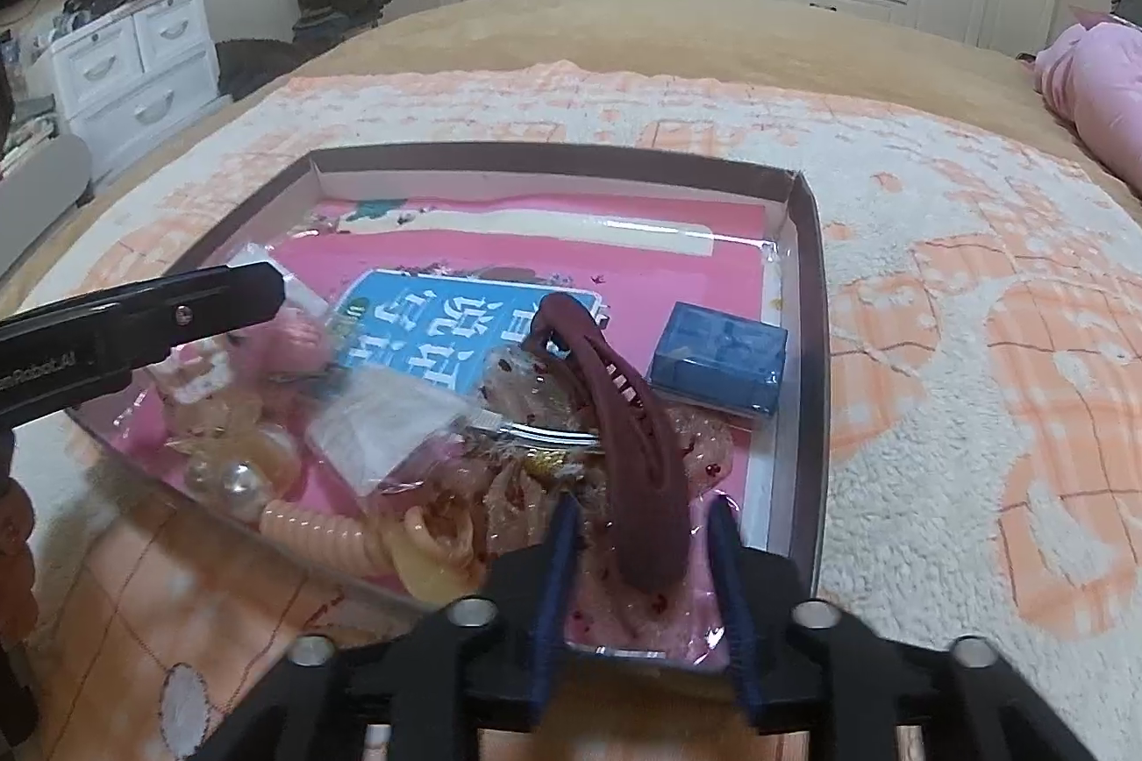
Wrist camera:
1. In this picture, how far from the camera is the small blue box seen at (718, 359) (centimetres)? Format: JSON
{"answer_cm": 16.6}
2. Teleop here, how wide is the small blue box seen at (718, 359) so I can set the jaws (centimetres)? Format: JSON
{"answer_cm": 4.1}
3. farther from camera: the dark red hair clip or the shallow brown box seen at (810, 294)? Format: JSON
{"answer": "shallow brown box"}
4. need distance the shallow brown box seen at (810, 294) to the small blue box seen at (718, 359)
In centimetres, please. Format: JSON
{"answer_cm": 4.8}
